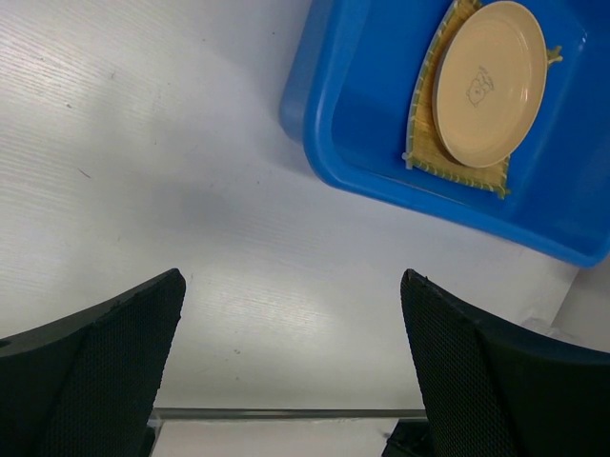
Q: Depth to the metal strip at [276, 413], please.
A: 52.2 cm
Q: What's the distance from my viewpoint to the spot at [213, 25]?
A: 34.2 cm
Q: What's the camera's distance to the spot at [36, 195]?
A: 32.1 cm
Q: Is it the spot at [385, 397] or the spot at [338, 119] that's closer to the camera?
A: the spot at [338, 119]
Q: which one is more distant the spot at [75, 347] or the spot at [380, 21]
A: the spot at [380, 21]
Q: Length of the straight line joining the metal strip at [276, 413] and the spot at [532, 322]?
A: 57.5 cm
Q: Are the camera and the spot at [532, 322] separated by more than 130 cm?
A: no
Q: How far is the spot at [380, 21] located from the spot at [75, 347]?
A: 44.3 cm
